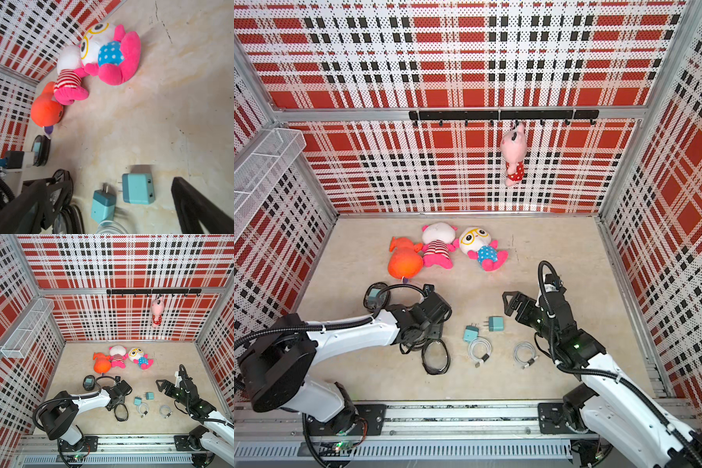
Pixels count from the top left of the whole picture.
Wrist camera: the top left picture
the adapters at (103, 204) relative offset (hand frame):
1.0 cm left, then 15.7 cm down, then 8.4 cm forward
